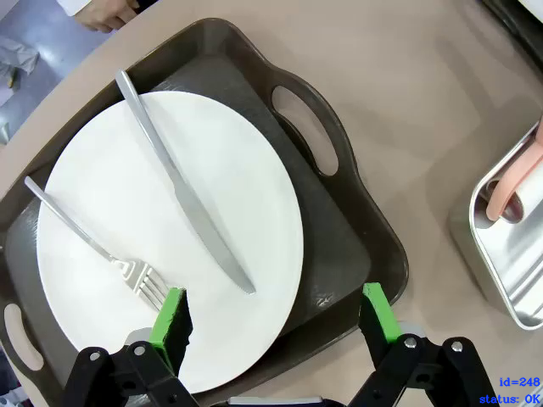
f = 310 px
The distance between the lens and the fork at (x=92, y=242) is 24 cm.
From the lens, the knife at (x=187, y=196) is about 24 cm away.
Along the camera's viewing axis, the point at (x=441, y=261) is 22 cm out.
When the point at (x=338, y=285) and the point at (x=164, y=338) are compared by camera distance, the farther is the point at (x=338, y=285).
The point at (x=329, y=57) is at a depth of 25 cm.
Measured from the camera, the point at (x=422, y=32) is 24 cm away.
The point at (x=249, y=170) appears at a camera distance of 23 cm.
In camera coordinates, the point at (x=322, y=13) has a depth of 26 cm.
